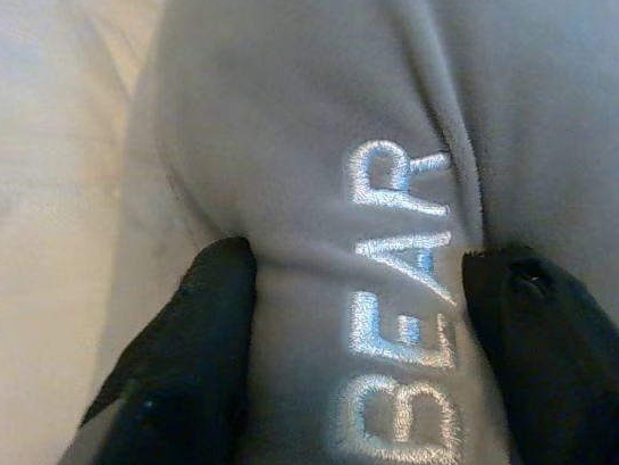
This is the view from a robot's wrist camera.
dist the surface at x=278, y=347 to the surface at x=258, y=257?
Around 0.7 in.
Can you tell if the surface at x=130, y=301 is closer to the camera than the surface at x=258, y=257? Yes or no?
no
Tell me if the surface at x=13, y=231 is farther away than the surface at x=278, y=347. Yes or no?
yes
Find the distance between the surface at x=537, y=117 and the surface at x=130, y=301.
The distance is about 5.9 in.
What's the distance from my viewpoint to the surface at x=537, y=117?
Looks like 3.5 in.
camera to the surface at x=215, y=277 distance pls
Roughly 3.2 in from the viewpoint.
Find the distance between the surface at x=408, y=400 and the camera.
Depth: 2.8 in.
